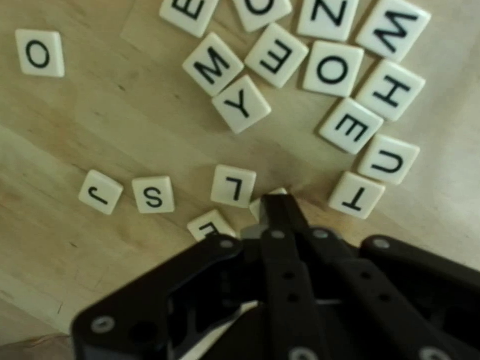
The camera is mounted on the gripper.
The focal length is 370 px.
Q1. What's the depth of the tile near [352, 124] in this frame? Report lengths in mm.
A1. It's roughly 150 millimetres from the lens.

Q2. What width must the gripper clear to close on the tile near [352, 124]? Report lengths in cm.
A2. It's about 1.9 centimetres across.

